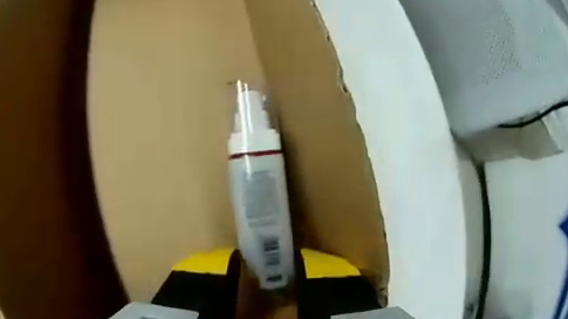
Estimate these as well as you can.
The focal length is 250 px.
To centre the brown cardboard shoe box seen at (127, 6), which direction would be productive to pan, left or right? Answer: left
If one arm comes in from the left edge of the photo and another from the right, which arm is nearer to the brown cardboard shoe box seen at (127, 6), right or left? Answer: left
